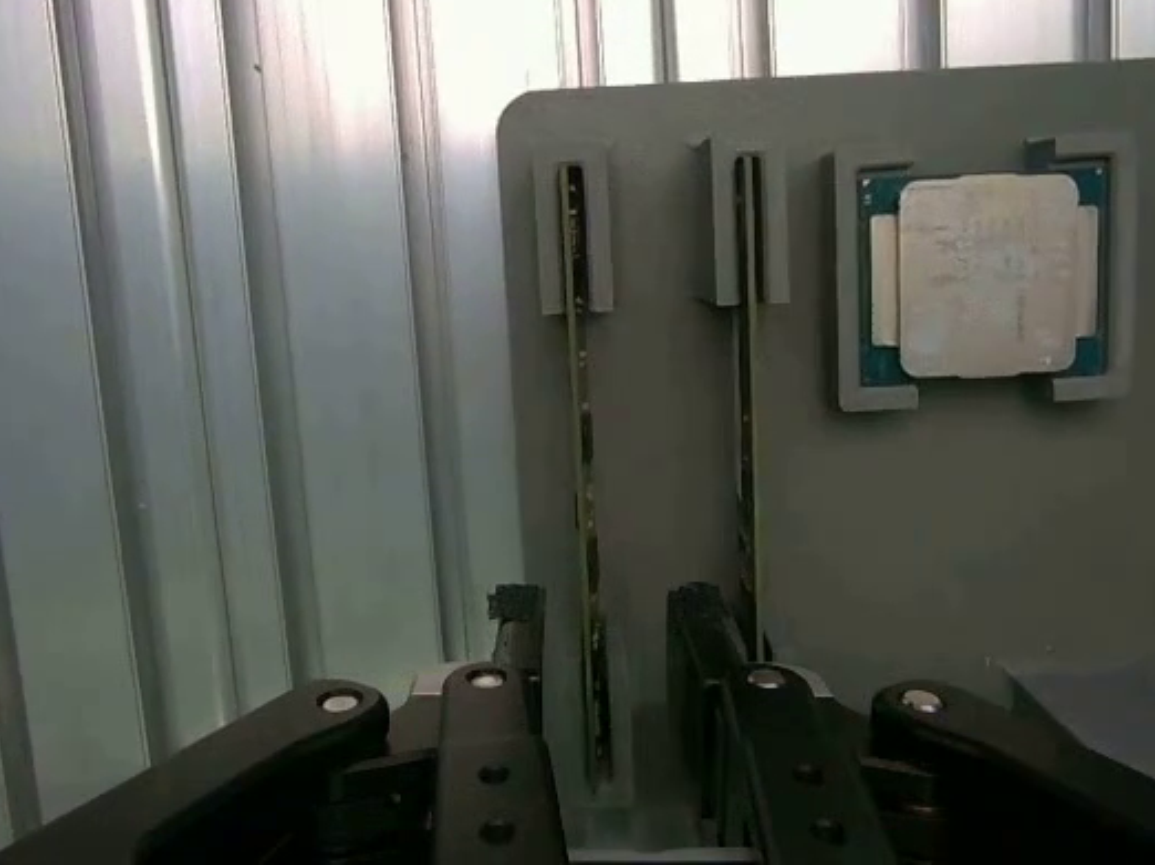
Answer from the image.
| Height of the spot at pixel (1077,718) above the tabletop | 3 centimeters |
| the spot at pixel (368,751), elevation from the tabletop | 12 centimeters |
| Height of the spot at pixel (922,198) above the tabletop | 2 centimeters |
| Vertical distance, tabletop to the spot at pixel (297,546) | 0 centimeters |
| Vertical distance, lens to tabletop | 21 centimeters |
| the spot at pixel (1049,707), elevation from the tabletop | 2 centimeters |
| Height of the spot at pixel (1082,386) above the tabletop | 2 centimeters |
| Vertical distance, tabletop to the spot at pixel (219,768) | 13 centimeters |
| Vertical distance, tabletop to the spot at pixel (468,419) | 0 centimeters |
